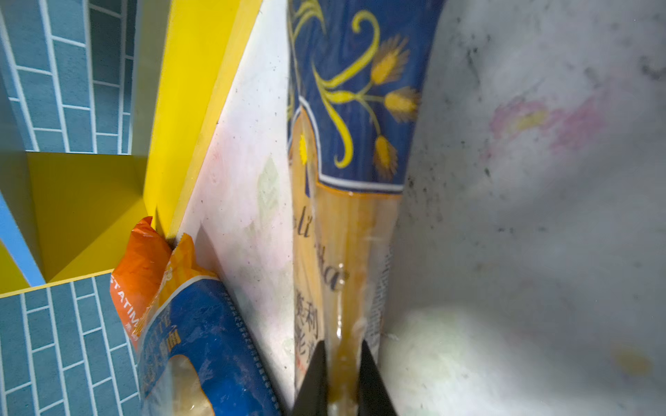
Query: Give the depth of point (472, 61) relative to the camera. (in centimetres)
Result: That's 8.2 centimeters.
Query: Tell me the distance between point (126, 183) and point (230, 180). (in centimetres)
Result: Around 32.8 centimeters.
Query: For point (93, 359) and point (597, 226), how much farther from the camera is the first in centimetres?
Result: By about 53.2 centimeters.
